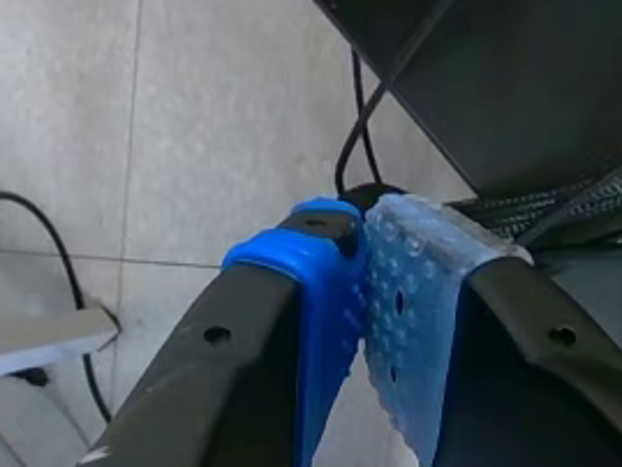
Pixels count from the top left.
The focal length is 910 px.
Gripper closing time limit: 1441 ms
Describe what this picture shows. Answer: A gripper with dark jaws and bumpy blue tips points down over a pale grey tiled floor, with black cables and a dark panel nearby.
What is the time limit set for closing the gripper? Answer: 1441 ms
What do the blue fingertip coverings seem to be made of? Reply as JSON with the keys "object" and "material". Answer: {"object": "blue fingertip coverings", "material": "soft rubber or silicone"}
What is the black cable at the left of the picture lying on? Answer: The black cable on the left is lying on the tiled floor.
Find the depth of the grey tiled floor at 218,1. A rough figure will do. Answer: Approximately 926 millimeters.
